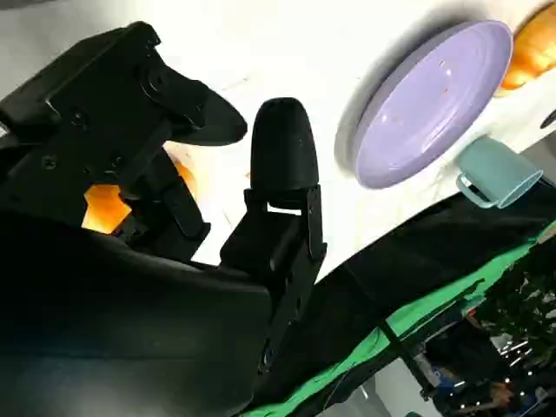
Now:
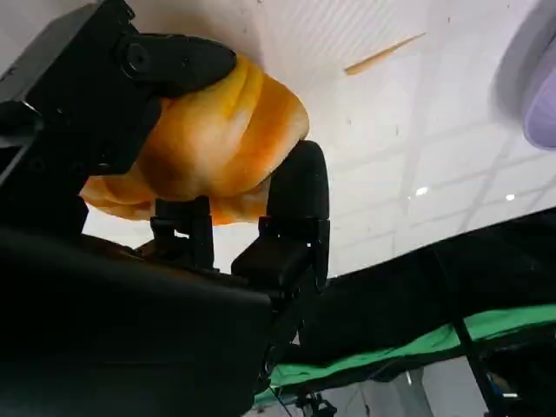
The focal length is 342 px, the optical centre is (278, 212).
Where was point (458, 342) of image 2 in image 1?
[388, 342]
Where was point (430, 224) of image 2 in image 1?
[331, 251]
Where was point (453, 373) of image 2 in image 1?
[400, 375]
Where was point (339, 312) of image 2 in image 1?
[285, 346]
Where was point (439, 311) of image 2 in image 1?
[365, 320]
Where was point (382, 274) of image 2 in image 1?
[313, 302]
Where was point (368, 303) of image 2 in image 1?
[308, 331]
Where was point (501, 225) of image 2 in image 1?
[393, 236]
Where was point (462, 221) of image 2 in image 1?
[354, 243]
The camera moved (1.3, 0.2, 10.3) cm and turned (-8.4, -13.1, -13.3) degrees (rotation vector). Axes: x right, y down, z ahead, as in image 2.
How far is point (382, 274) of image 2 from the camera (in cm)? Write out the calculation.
Match in image 1: (313, 302)
Lens distortion: small
Corrected for the turn = (313, 302) rotated by (8.4, 13.1, 13.3) degrees = (376, 268)
Shift in x = 376 - 382 = -6 px, too small to triangulate
Depth by eye ≈ 80.2 cm
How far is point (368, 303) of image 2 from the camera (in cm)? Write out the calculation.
Match in image 1: (308, 331)
Lens distortion: small
Corrected for the turn = (308, 331) rotated by (8.4, 13.1, 13.3) degrees = (363, 293)
Shift in y = 293 - 303 = -10 px
Pixels from centre = 293 - 212 = 81 px
Depth = (focal length * move down - pixels from centre * move ahead) / shift = (342 * 0.2 - 81 * 10.3) / (-10) = (68.4 - 834.3) / (-10) = -765.9 / (-10) = 76.6 cm
